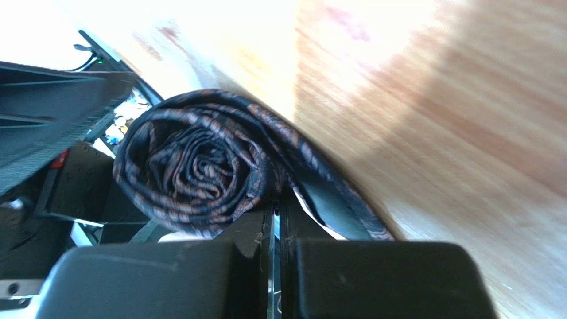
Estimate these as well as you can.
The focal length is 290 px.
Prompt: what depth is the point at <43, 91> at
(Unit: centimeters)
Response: 11.9 centimeters.

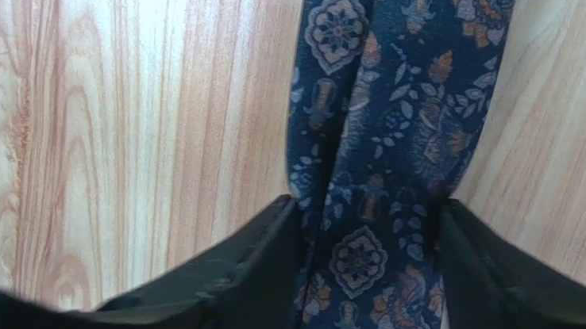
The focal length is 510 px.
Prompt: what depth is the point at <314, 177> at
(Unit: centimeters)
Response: 14.0 centimeters.

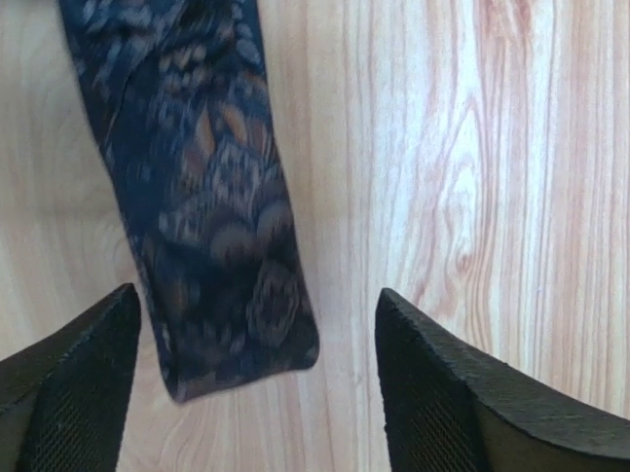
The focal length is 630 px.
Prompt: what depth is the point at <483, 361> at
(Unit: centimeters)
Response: 10.5 centimeters.

